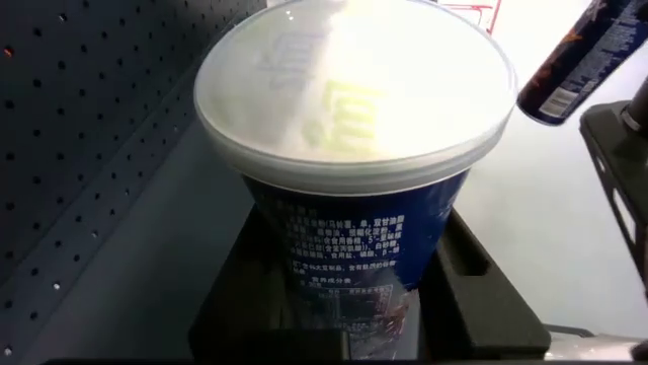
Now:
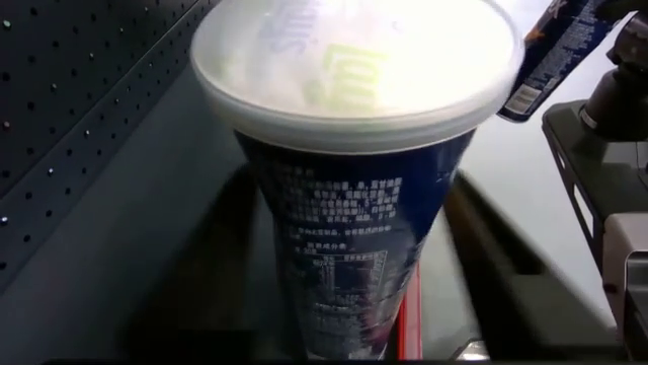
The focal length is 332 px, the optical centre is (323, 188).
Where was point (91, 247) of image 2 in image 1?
[134, 266]
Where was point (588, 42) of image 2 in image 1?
[630, 43]
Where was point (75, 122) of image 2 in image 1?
[117, 146]
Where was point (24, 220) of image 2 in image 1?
[74, 242]
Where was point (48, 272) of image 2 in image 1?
[96, 289]
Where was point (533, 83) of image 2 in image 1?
[569, 86]
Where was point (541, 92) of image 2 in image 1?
[577, 95]
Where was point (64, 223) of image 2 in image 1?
[108, 242]
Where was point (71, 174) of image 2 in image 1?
[114, 196]
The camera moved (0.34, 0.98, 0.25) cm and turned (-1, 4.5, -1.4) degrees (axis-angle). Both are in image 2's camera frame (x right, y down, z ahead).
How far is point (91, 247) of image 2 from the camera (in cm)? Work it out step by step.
Same point in image 1: (134, 266)
Lens distortion: small
With the camera's turn undone = (134, 266) rotated by (1, -4.5, 1.4) degrees = (97, 258)
Shift in y = 258 - 247 = 11 px
Pixels from centre = 258 - 188 = 70 px
Depth = (focal length · move down - pixels from centre · move ahead) / shift = (332 · 0.98 - 70 · 0.25) / 11 = (325.36 - 17.5) / 11 = 307.86 / 11 = 28.0 cm
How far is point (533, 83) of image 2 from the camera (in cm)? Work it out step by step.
Same point in image 1: (569, 86)
Lens distortion: small
With the camera's turn undone = (569, 86) rotated by (1, -4.5, 1.4) degrees = (534, 91)
Shift in y = 91 - 83 = 8 px, too small to triangulate
Depth by eye ≈ 39.6 cm
